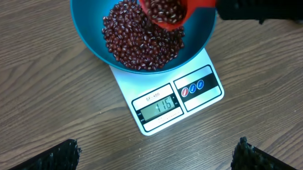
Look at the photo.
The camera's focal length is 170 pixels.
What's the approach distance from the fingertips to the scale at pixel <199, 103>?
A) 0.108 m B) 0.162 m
B
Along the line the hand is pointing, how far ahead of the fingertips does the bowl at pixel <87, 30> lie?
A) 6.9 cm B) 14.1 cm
B
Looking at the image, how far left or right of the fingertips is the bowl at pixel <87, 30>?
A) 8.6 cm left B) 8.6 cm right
A
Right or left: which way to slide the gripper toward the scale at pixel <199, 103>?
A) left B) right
B
